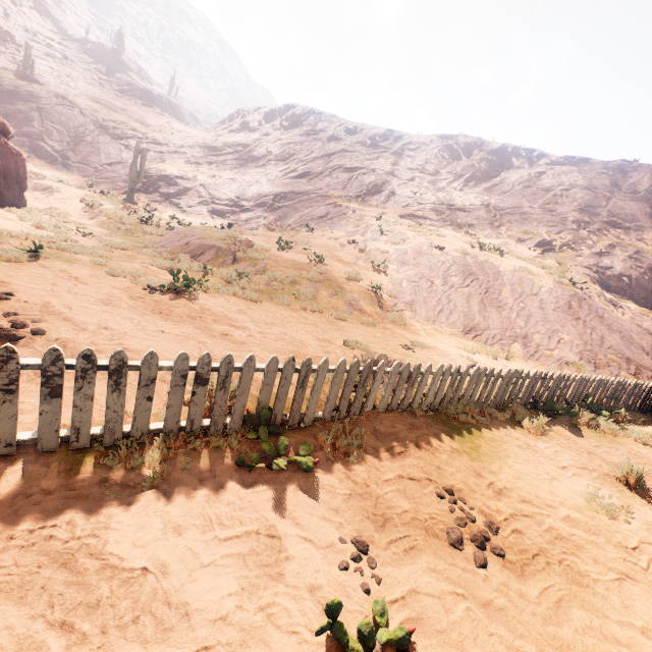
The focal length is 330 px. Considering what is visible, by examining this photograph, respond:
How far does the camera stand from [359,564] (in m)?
2.76

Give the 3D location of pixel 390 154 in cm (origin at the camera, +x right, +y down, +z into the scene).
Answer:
(852, -2261, 4294)

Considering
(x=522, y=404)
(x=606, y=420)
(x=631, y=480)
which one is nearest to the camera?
(x=631, y=480)

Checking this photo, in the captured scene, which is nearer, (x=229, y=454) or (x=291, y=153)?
(x=229, y=454)

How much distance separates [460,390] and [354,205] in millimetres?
25785

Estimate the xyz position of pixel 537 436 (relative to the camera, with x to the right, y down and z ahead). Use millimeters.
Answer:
(3817, 1996, 5887)

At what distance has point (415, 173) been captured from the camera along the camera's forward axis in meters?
37.6

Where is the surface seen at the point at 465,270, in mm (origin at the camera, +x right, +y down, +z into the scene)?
(6858, -2738, 16078)

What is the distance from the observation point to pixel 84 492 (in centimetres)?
270

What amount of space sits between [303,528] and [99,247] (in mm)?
12667

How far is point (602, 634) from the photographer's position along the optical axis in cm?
281

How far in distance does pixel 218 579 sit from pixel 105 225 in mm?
19409

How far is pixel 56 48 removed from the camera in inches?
2256

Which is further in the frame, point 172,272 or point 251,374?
point 172,272

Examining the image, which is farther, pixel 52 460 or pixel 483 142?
pixel 483 142

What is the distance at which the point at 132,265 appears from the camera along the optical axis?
977 cm

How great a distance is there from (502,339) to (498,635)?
1187 cm

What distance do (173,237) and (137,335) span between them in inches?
415

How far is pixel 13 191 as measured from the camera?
1545 cm

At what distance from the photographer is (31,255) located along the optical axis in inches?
299

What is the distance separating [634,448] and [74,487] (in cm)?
949

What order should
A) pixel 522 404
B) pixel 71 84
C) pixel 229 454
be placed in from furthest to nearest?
pixel 71 84 → pixel 522 404 → pixel 229 454

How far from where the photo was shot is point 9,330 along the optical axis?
4234mm
